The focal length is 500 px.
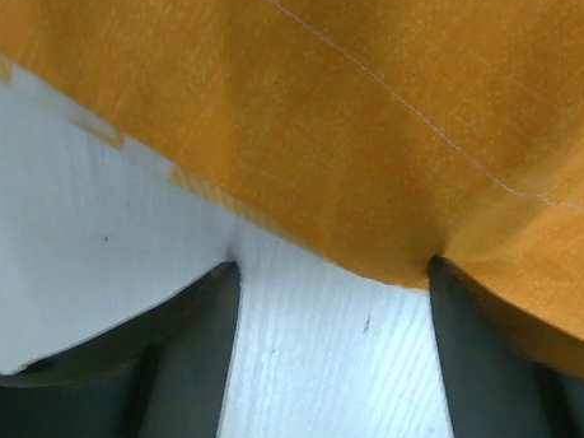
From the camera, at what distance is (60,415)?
5.6 centimetres

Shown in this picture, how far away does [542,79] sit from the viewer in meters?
0.11

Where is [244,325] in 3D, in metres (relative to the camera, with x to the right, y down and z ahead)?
(-0.015, 0.033, 0.159)

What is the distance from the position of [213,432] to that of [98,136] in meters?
0.08

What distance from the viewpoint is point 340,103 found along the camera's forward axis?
11.4cm

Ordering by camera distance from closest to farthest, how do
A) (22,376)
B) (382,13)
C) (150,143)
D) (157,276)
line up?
(22,376), (382,13), (150,143), (157,276)

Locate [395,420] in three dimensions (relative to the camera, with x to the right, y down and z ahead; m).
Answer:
(0.039, 0.076, 0.186)

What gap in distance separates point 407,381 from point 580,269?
72 millimetres

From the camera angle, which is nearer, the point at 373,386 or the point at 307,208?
the point at 307,208

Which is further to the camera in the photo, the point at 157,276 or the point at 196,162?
the point at 157,276

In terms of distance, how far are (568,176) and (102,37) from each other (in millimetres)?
114

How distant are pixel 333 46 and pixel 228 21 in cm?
2.3

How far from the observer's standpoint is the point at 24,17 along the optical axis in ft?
0.36

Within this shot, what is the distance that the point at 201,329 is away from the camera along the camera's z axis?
10.8 centimetres

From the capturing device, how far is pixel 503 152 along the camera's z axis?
0.384 ft

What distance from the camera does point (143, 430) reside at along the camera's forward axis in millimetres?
77

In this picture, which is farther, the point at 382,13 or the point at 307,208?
the point at 307,208

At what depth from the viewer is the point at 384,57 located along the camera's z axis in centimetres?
10.8

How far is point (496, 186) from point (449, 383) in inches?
1.97

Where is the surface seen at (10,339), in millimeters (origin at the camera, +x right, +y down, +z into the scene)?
(-88, 38, 162)

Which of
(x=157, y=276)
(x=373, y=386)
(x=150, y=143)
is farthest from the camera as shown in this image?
(x=373, y=386)

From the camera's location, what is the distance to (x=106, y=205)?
0.14m

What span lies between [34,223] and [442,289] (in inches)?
4.31
